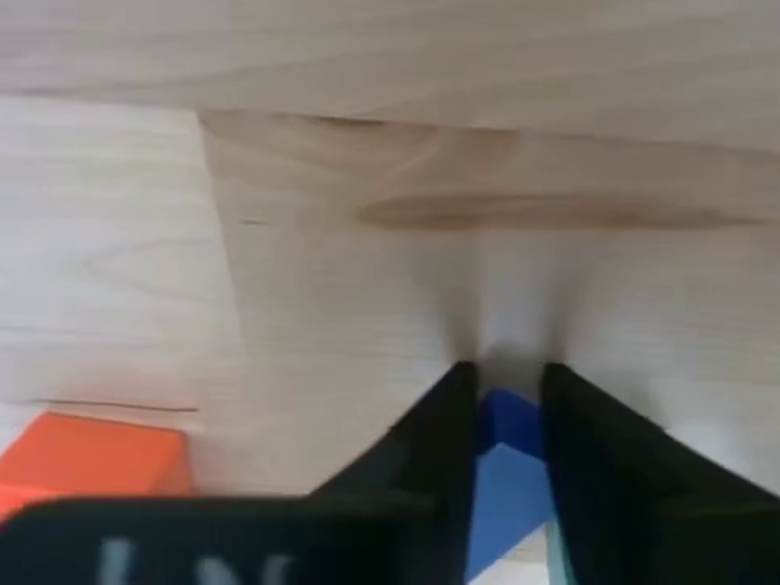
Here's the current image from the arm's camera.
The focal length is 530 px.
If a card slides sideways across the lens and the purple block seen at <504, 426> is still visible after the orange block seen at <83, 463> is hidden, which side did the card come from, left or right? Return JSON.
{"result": "left"}
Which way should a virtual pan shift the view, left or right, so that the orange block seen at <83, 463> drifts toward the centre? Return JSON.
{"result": "left"}
